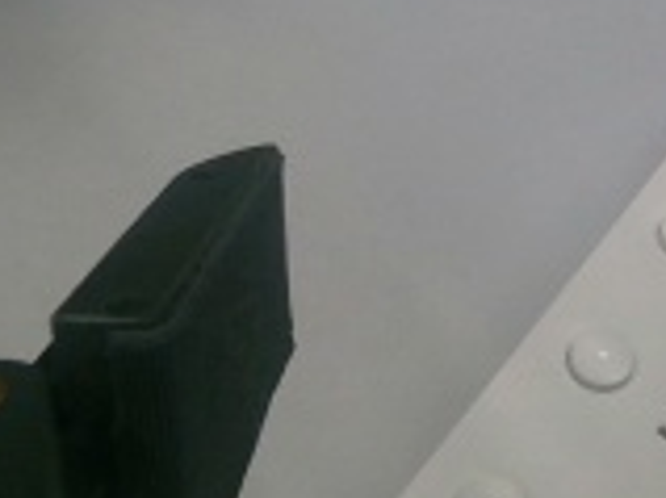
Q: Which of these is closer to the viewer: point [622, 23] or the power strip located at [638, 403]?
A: The power strip located at [638, 403].
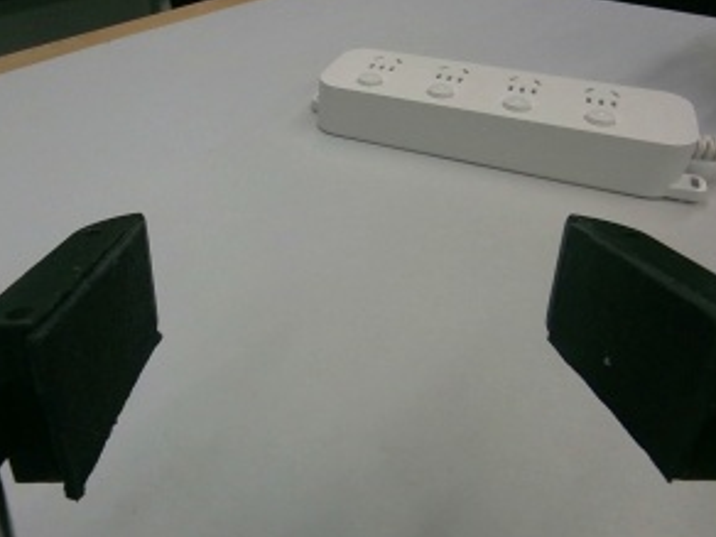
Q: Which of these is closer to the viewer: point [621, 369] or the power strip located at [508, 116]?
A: Point [621, 369].
